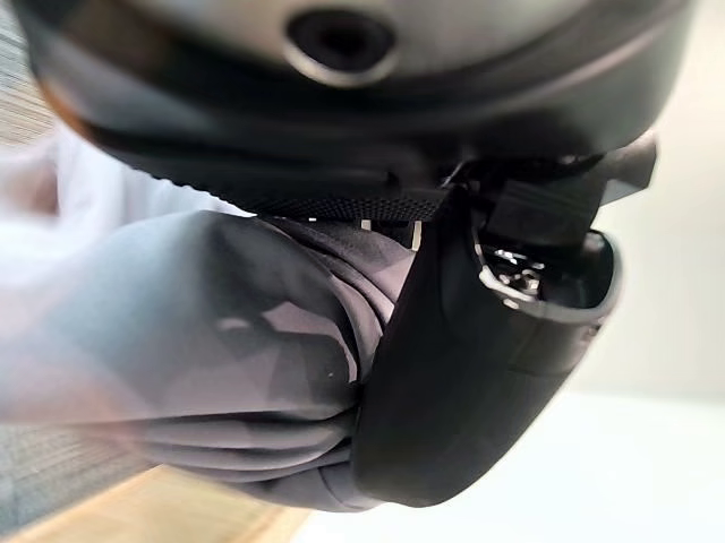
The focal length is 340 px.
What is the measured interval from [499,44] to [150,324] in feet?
0.332

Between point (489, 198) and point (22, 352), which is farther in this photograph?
point (22, 352)

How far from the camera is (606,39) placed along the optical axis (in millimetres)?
44

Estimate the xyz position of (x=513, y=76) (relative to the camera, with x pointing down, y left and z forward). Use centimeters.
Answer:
(-3.0, -1.9, 5.0)

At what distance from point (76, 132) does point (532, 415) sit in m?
0.104

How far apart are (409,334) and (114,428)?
8.2 centimetres

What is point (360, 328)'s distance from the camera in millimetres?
87

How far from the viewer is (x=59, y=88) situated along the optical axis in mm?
52

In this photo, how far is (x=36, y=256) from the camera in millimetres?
105

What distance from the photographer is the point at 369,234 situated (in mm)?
99

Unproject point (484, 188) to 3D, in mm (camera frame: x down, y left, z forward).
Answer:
(-18, -20, 64)

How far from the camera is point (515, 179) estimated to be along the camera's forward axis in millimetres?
61

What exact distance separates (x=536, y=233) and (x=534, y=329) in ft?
0.062

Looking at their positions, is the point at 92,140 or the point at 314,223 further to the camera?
the point at 314,223

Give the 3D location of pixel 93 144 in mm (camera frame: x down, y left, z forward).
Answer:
(-26, 52, 62)

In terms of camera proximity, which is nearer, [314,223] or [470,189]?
[470,189]

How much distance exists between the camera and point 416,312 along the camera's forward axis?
7.4 cm

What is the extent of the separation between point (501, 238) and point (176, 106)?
0.060 metres

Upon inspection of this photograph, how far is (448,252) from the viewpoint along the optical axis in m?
0.064

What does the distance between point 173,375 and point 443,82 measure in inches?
3.69

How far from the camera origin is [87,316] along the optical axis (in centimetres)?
9.4
